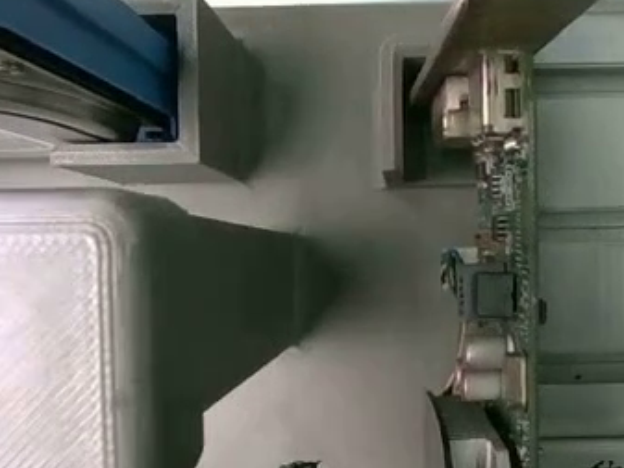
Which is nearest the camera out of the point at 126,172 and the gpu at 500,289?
the gpu at 500,289

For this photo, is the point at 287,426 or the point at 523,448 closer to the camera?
the point at 523,448

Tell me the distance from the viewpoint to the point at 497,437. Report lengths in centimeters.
12 cm

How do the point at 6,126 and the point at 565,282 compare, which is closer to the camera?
the point at 6,126

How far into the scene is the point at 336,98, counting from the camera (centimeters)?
20 cm

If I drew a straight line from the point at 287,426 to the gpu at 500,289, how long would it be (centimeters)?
10 cm

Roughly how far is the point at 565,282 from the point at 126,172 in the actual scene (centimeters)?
12 cm

